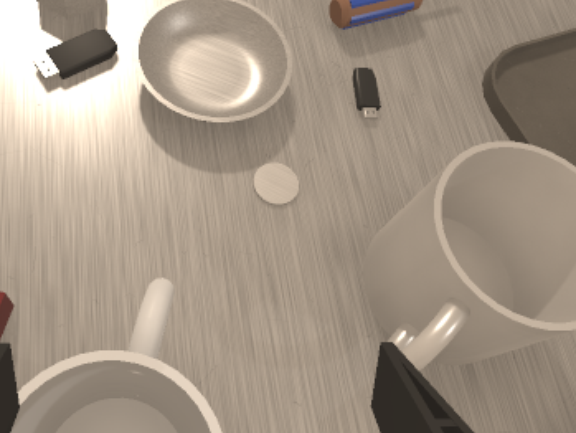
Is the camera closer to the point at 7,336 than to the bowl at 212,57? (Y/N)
Y

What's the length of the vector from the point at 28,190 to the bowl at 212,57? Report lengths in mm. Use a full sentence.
Taking depth into account, the point at 28,190 and the bowl at 212,57 are 132 mm apart.

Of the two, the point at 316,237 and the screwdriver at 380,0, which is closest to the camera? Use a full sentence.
In this photo, of the point at 316,237 and the screwdriver at 380,0, the one closer to the camera is the point at 316,237.

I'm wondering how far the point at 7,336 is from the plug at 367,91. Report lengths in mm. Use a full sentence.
Measured point to point, the plug at 367,91 and the point at 7,336 are 240 mm apart.

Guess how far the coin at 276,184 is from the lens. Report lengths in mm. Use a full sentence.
From the lens, the coin at 276,184 is about 312 mm away.

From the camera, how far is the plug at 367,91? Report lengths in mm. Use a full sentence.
The camera sees the plug at 367,91 at a depth of 348 mm.

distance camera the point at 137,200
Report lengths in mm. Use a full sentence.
From the lens, the point at 137,200 is about 289 mm away.

